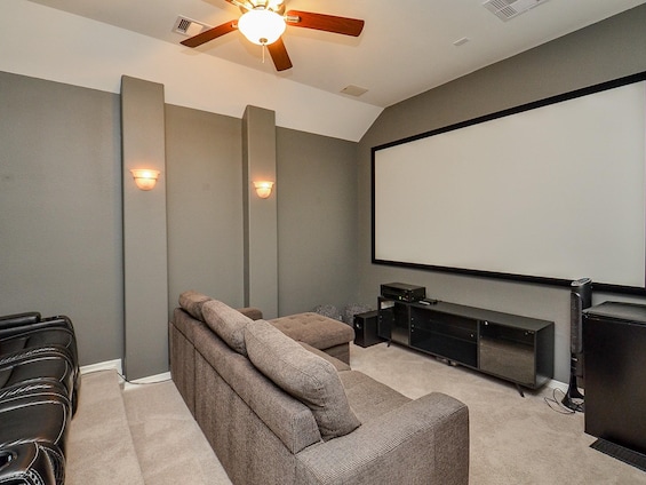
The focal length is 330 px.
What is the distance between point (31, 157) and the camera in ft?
9.63

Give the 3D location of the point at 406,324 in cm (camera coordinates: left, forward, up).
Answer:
(-105, 414, -103)

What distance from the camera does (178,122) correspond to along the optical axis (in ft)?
12.1

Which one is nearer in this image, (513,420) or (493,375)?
(513,420)

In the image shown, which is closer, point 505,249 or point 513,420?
point 513,420

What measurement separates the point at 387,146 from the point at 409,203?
0.95 meters

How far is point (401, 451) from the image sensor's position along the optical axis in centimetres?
133

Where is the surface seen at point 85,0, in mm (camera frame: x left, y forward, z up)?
(1824, 2481, 1854)

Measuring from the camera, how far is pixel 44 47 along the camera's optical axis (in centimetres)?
275

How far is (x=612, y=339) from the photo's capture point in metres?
2.31

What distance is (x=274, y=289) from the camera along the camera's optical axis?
4.20 metres

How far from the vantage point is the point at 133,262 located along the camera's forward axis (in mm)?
3228

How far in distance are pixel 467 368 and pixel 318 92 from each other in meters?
3.76

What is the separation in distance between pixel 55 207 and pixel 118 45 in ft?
5.27

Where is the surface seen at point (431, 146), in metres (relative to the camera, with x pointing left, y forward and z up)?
(-1.40, 4.22, 1.23)

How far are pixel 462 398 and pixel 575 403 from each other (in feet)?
3.05

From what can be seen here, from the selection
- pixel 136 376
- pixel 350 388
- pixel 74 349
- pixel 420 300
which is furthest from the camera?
pixel 420 300

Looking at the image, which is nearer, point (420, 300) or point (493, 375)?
point (493, 375)

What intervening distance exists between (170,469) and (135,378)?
1487 mm

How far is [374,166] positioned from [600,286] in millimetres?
3134

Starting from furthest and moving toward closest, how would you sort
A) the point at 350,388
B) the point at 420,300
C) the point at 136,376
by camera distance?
1. the point at 420,300
2. the point at 136,376
3. the point at 350,388

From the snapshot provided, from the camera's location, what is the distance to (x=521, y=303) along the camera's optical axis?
3422 mm

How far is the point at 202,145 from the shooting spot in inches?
152
